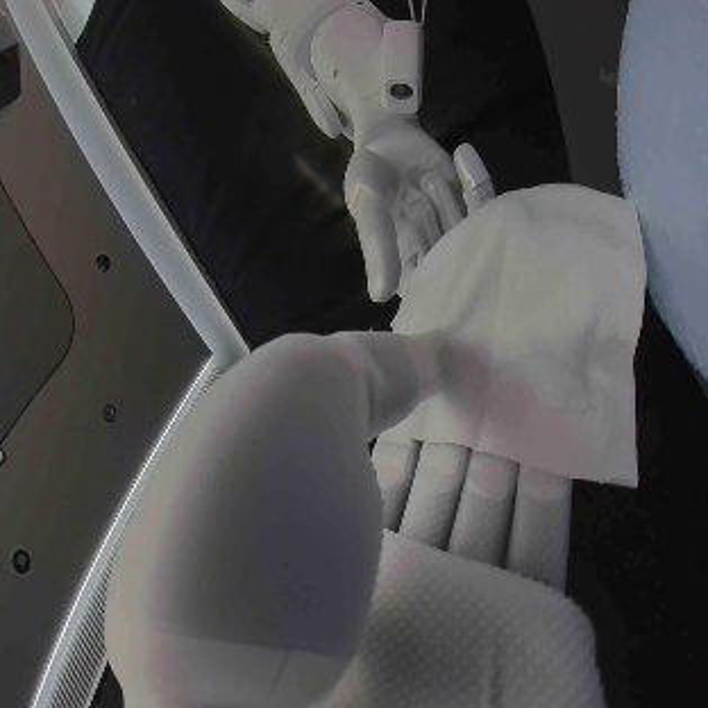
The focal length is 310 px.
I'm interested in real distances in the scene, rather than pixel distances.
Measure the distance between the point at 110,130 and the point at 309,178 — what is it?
1.08 meters

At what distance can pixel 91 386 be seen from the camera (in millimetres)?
935

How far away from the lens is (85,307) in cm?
95.9

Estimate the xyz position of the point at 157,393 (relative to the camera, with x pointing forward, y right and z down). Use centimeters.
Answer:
(116.9, -85.6, 12.9)

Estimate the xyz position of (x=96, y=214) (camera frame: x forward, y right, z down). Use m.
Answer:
(1.040, -1.143, -0.534)

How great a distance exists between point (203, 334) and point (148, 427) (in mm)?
463

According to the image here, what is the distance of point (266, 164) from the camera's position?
43.68 inches

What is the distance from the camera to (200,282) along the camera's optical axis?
1.44 meters

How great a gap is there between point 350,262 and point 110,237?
1091mm

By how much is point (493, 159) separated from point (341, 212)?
0.56 metres

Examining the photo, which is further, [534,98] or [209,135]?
[209,135]

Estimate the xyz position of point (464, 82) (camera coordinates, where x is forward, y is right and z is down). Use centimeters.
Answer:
(77.0, 33.7, -65.1)

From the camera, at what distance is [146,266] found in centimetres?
121.8

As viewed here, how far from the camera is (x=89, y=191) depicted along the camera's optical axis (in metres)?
1.02

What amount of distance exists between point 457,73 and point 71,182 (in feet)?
5.17

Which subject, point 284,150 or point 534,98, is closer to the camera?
point 534,98

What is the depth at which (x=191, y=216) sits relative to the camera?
131.6 cm

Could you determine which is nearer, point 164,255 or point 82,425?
point 82,425

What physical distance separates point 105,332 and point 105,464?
436 mm

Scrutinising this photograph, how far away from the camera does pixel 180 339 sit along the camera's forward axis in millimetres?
1312

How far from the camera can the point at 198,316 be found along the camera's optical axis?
1.41 m
